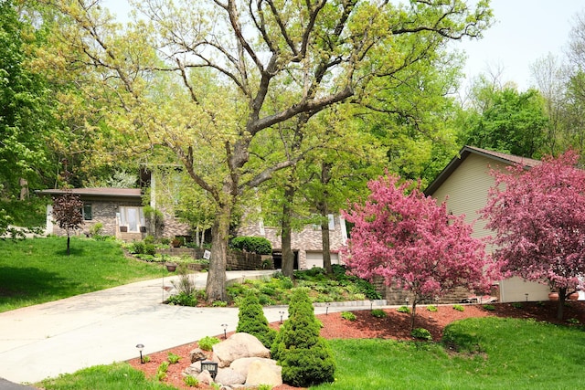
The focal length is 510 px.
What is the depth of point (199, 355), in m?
9.328
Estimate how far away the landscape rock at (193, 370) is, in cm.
879.7
